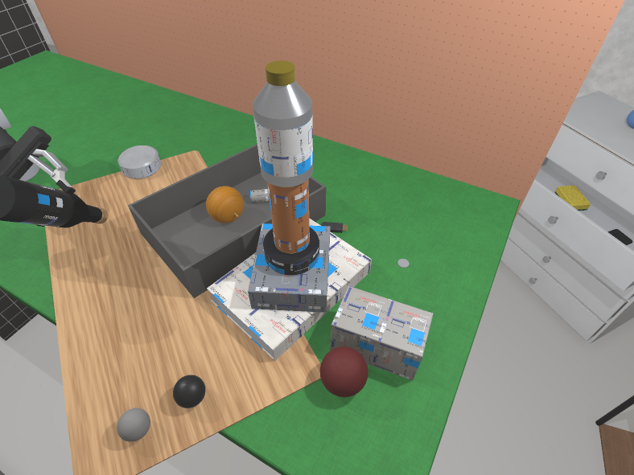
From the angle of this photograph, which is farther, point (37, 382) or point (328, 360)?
point (37, 382)

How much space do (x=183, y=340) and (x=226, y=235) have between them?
223 millimetres

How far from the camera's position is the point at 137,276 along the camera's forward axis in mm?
713

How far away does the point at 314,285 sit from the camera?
0.598 metres

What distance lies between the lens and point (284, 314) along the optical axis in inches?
24.36

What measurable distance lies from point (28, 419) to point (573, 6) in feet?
6.224

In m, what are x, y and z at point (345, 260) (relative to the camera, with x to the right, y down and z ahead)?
(0.049, 0.038, 0.692)

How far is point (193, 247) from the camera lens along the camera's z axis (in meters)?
0.754

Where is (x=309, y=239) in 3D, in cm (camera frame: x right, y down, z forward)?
(-1.1, 0.2, 59.9)

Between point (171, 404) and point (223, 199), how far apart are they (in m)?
0.355

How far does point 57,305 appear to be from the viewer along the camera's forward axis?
2.206 feet

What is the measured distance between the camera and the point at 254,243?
0.709 m

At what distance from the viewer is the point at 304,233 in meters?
0.571

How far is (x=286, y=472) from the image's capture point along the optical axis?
50.9cm

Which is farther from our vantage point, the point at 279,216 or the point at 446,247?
the point at 446,247

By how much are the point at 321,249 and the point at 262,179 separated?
31.0 centimetres

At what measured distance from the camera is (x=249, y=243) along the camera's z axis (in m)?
0.700

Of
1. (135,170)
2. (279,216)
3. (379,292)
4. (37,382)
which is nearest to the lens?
(279,216)

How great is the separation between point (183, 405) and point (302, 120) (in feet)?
1.298

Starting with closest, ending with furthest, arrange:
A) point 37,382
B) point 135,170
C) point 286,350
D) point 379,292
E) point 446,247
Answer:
point 286,350
point 379,292
point 446,247
point 135,170
point 37,382

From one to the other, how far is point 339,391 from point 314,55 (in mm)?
731

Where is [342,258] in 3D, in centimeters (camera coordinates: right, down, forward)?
(4.3, 3.6, 69.4)

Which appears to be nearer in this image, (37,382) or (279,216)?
(279,216)
